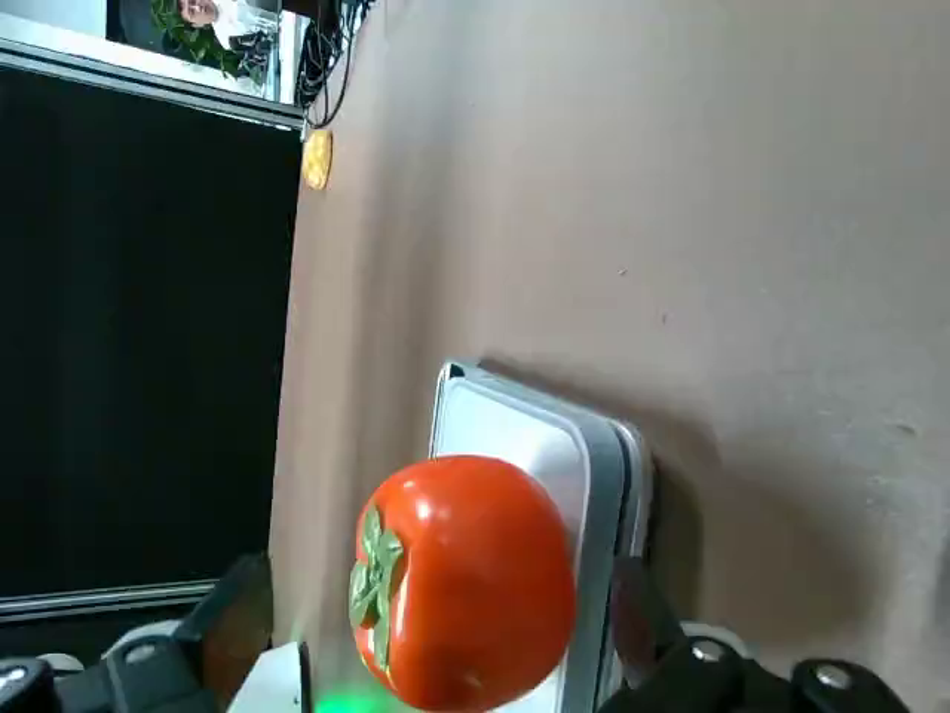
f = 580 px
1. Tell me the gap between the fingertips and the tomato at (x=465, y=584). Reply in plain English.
The Euclidean distance from the gripper fingertips to the tomato at (x=465, y=584) is 1.1 centimeters.
